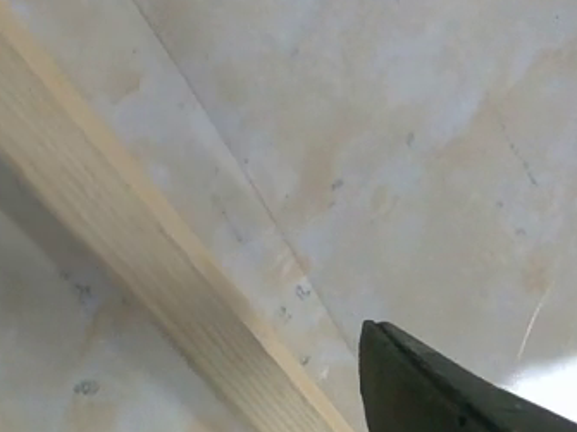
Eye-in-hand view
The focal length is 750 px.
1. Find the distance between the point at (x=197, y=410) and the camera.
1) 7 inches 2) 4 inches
1)
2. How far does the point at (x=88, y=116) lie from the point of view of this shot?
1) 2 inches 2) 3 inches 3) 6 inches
3)
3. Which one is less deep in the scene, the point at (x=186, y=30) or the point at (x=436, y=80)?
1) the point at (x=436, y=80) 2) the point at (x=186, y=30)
2)
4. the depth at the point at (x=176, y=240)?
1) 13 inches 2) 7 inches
2)
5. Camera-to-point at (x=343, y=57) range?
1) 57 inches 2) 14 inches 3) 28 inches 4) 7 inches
4)
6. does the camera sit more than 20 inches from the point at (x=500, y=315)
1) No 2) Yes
1)
